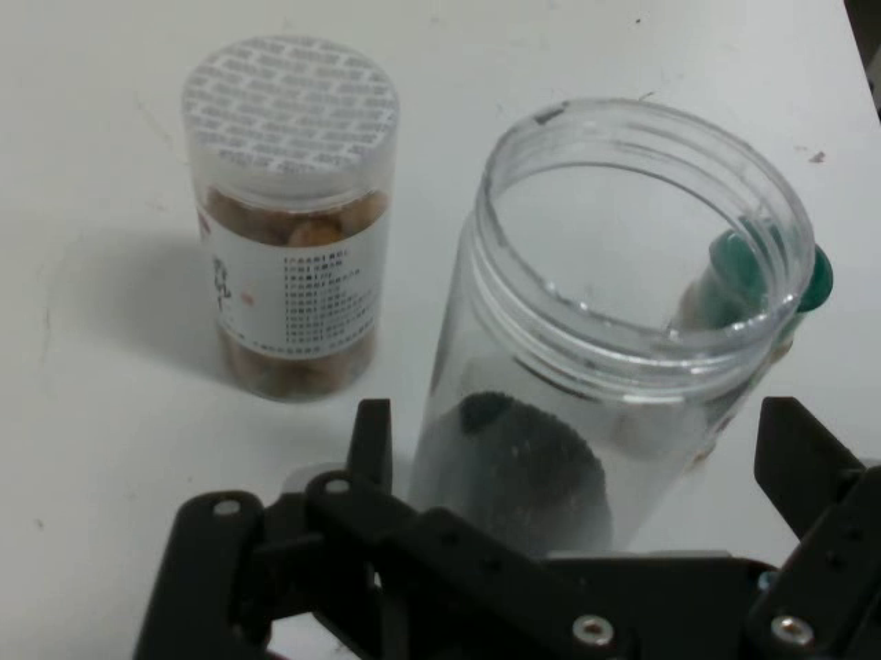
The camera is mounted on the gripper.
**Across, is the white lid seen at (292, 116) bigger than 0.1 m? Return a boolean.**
False

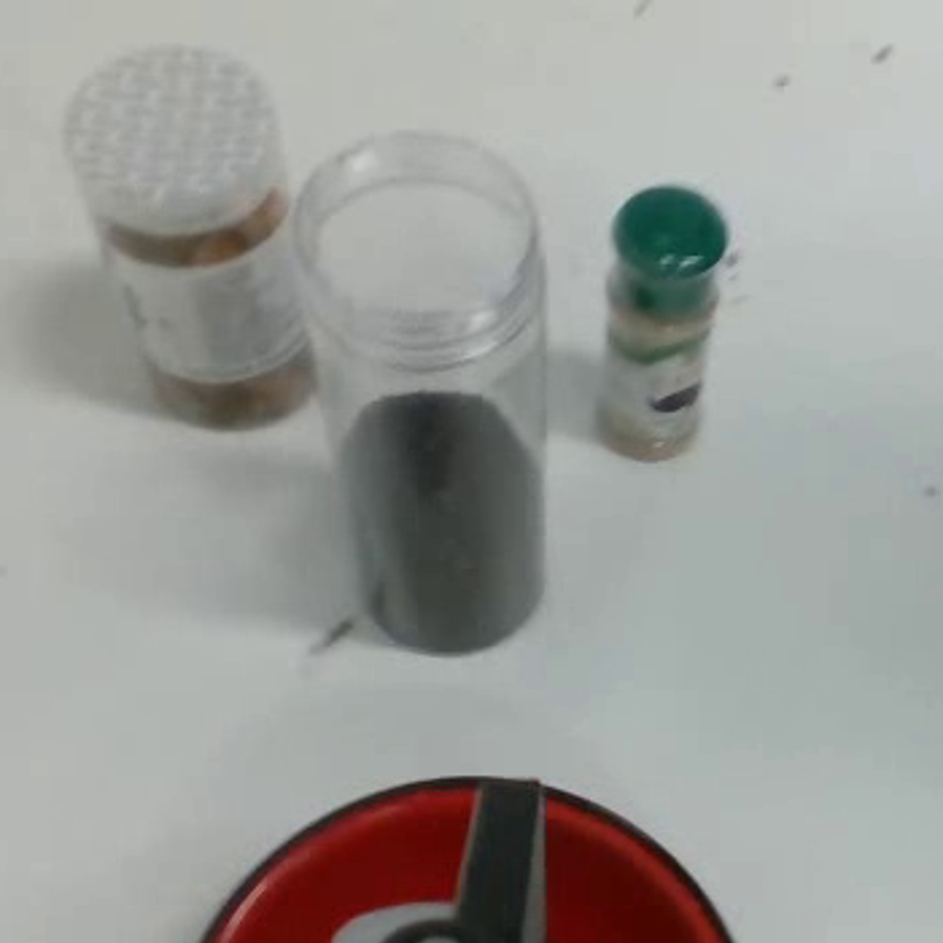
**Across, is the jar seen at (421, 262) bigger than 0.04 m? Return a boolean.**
True

